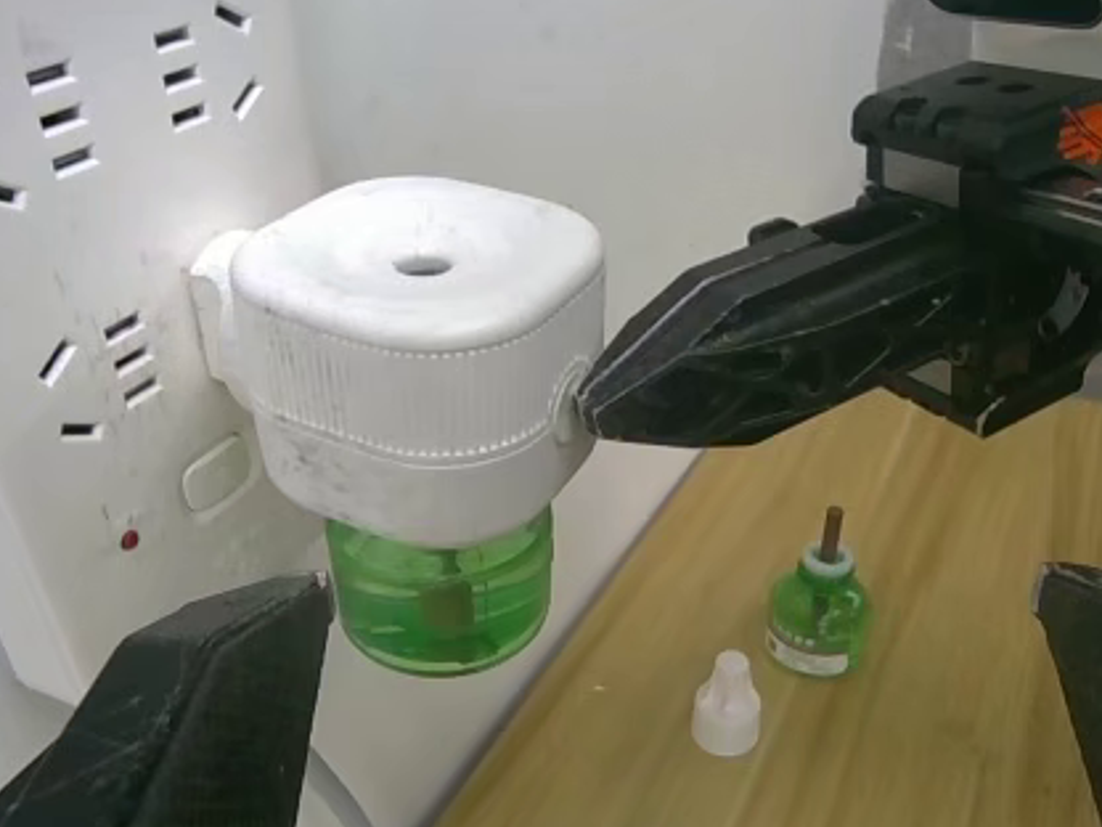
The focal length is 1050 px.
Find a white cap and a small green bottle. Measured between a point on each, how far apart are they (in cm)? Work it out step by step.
White cap: pixel (729, 706), depth ≈ 42.0 cm
Small green bottle: pixel (819, 605), depth ≈ 44.6 cm
Gap across the image ≈ 5.6 cm
Depth gap = 44.6 - 42.0 = 2.6 cm
Straight-line distance = √(gap across the image² + depth gap²) = √(5.6² + 2.6²) = 6.2 cm
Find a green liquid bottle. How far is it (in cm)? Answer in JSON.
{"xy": [425, 610], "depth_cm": 18.0}
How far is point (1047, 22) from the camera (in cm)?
16.1
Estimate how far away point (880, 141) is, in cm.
18.4
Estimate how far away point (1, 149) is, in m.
0.154
